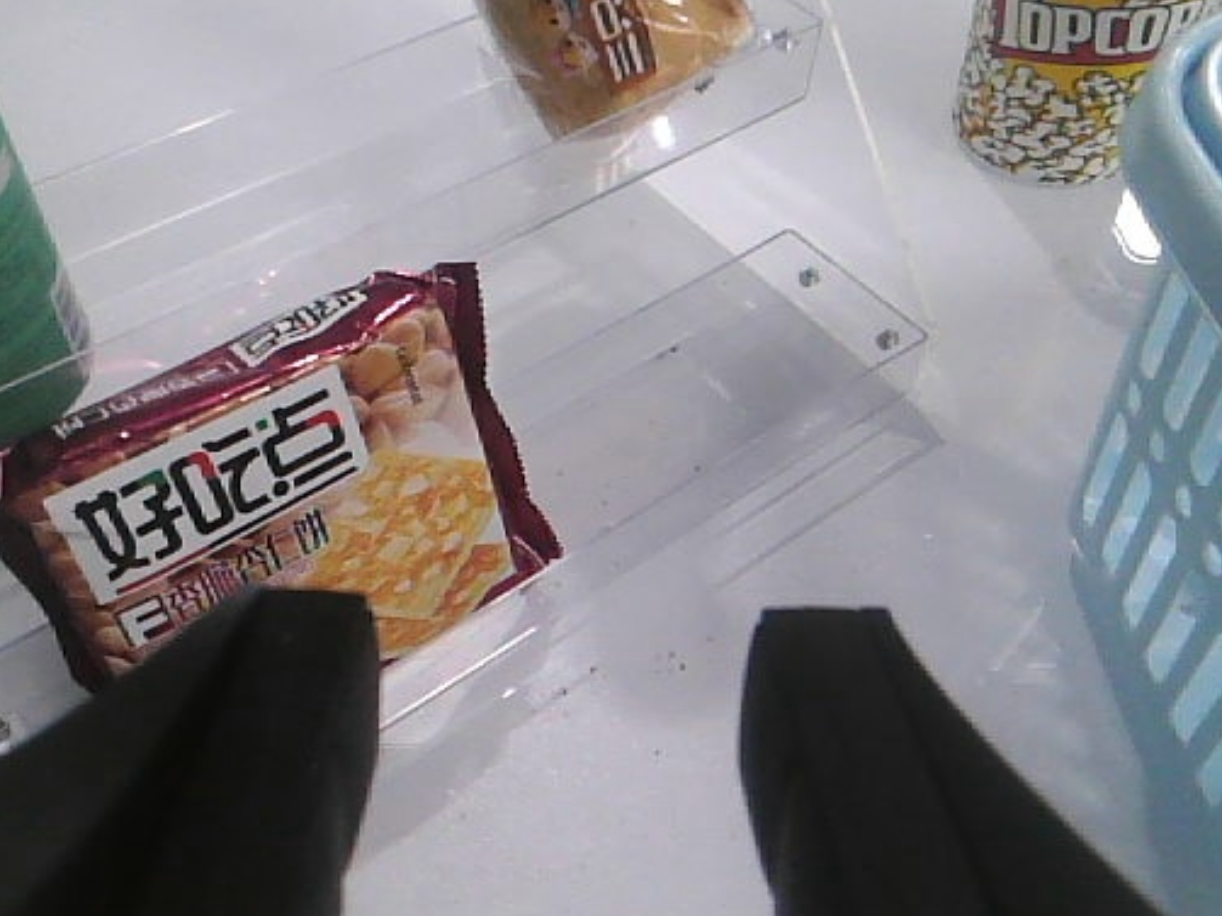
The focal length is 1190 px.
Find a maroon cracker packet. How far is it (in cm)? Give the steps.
Position in the image: (331, 450)
Edges: (51, 622), (497, 411)
Span in the image = √((497 − 51)² + (622 − 411)²) = 493 px
Actual span ≈ 13.5 cm
Distance from the camera = focal length × actual span / span in the image = 1190 × 13.5 / 493 = 32.6 cm
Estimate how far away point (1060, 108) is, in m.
0.53
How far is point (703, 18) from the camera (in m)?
0.40
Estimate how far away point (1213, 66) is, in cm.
29.7
